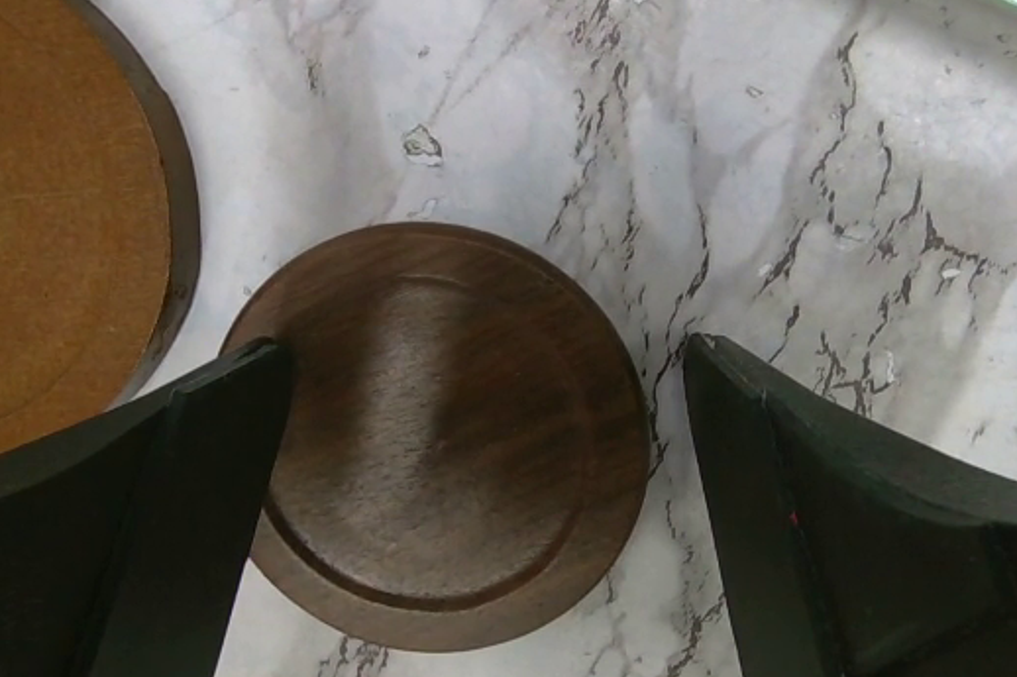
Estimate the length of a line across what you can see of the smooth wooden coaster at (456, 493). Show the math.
Physical span ≈ 8.9 cm
Opposite edges: (416, 224), (471, 646)
Apparent span = sqrt((471 - 416)^2 + (646 - 224)^2) = 426 px
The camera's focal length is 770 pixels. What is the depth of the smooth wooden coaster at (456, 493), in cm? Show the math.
Depth = focal length * physical span / apparent span = 770 * 8.9 / 426 = 16.1 cm
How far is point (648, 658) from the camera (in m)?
0.164
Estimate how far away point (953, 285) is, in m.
0.148
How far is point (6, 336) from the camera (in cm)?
15.5
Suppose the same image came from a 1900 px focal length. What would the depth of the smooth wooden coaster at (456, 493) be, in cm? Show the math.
Depth = focal length * physical span / apparent span = 1900 * 8.9 / 426 = 39.7 cm
